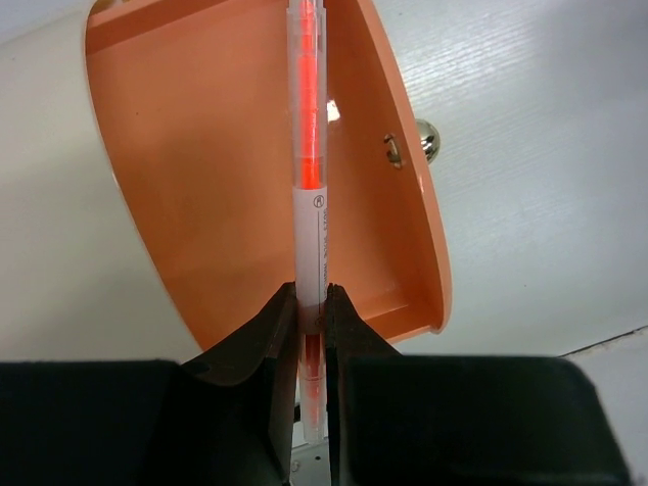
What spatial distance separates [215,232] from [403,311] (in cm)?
10.9

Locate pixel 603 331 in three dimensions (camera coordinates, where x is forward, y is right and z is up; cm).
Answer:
(43.8, 31.2, -9.9)

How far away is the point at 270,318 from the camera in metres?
0.11

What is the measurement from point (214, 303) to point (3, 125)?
0.12 metres

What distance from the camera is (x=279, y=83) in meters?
0.19

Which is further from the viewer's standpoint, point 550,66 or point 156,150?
point 550,66

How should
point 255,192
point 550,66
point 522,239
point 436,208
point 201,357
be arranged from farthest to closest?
point 522,239
point 550,66
point 255,192
point 436,208
point 201,357

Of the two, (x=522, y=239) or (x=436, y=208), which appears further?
(x=522, y=239)

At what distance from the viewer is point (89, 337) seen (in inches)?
5.96

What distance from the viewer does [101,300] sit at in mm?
146

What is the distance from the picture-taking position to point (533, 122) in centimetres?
37.3

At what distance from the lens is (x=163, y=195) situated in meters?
0.20

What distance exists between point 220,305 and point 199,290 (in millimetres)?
13

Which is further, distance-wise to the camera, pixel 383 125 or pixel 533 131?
pixel 533 131

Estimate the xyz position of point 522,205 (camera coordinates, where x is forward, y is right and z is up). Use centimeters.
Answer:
(39.6, 19.9, 3.7)

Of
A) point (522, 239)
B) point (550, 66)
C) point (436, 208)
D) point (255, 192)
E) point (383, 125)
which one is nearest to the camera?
point (436, 208)

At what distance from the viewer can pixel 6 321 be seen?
14.8 cm

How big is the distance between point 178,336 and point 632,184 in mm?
445

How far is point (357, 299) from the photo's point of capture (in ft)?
0.71

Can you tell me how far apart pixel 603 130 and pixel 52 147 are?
1.442 feet

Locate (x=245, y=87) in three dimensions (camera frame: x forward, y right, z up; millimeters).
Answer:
(188, -37, 73)

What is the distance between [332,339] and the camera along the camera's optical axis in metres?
0.09

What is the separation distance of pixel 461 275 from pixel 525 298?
7.8 centimetres
